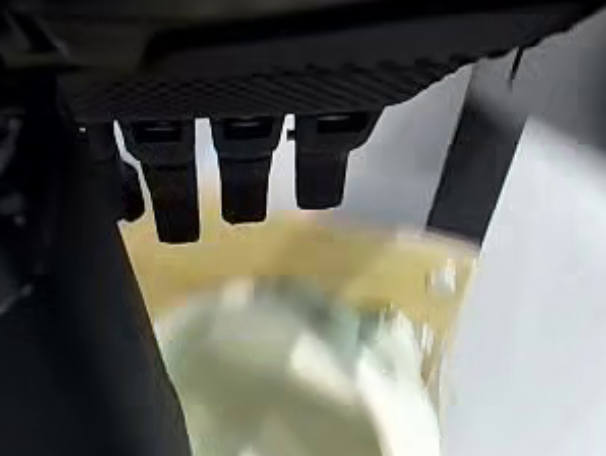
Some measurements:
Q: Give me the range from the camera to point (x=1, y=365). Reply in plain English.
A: Roughly 57 mm.
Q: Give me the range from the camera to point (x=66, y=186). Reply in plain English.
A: Roughly 59 mm.
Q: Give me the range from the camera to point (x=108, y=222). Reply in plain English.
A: Roughly 66 mm.
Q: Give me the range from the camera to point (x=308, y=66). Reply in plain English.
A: Roughly 71 mm.
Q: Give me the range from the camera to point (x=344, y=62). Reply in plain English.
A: Roughly 70 mm.
